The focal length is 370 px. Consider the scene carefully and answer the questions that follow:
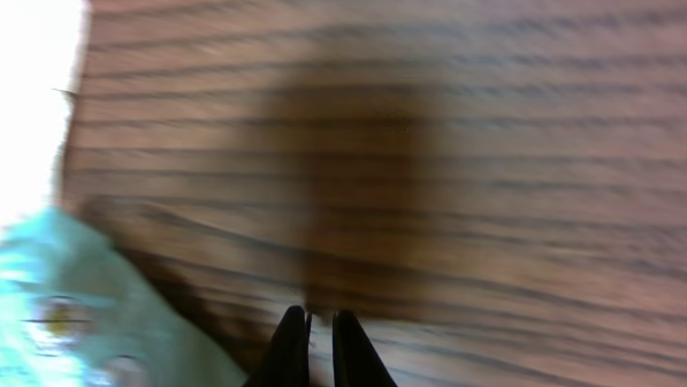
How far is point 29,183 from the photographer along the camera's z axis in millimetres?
100

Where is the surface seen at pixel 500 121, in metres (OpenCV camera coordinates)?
(0.038, -0.017, 0.091)

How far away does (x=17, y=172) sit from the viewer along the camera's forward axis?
0.320ft

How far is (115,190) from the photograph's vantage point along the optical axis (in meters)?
0.104

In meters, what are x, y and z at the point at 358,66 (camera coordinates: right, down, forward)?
(0.004, -0.032, 0.092)

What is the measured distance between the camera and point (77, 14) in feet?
0.315

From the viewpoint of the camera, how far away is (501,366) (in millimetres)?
103

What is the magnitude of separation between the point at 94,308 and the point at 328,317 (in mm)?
63

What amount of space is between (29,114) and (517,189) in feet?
0.420

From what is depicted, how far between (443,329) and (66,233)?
110 millimetres

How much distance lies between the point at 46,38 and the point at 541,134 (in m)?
0.129

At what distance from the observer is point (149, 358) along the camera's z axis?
102 mm

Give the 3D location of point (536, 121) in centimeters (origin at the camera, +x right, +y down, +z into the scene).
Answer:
(4.6, -1.7, 9.1)

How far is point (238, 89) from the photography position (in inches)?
3.78

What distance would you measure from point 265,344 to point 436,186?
67 millimetres

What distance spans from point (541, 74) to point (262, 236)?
8.1 centimetres

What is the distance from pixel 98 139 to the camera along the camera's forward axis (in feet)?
0.335

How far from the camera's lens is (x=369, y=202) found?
98mm
